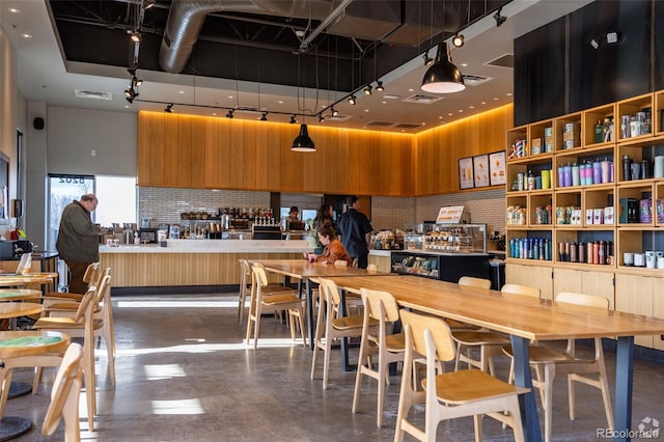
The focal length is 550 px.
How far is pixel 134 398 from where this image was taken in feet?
12.9

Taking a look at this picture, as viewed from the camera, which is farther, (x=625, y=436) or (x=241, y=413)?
(x=241, y=413)

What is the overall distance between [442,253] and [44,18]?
6125 mm

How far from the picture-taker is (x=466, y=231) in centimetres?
901

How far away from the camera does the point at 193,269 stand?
412 inches

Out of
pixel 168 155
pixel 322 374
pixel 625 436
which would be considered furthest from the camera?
pixel 168 155

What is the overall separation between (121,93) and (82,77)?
1.10 meters

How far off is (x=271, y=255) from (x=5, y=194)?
4790mm

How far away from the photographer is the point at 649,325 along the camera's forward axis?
255cm

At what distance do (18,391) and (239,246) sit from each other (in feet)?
21.9

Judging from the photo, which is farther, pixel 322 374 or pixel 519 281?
pixel 519 281

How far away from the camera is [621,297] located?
18.0ft

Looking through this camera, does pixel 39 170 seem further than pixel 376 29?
Yes

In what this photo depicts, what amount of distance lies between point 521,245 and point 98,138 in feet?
28.3

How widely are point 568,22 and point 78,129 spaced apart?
925 cm

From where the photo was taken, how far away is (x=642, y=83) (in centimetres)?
535

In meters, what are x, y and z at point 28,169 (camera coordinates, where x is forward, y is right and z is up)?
(10.57, -5.89, 1.00)

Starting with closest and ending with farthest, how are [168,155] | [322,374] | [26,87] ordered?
1. [322,374]
2. [26,87]
3. [168,155]

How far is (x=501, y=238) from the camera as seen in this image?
1026cm

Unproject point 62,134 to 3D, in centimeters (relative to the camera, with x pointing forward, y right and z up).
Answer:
(1099, -543, 175)

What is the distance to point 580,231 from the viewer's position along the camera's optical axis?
638cm

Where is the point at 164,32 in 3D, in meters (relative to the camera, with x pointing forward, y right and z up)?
(8.30, -2.55, 2.87)

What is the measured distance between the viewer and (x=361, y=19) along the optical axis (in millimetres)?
6355
